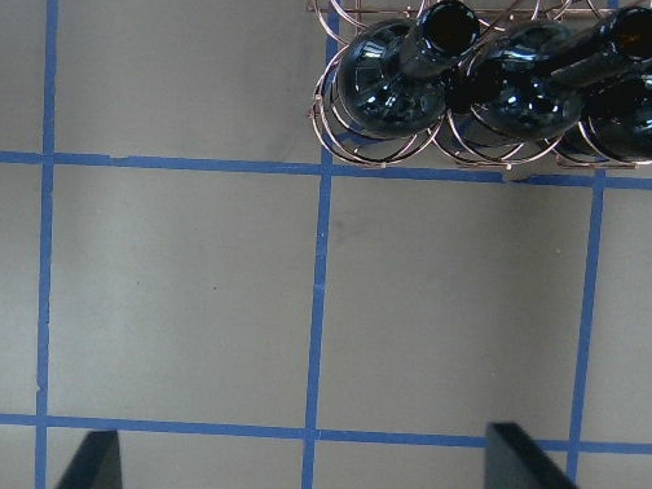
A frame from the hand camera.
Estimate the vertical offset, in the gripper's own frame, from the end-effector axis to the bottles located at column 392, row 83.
Up 11.9 cm.
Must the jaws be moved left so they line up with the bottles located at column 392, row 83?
No.
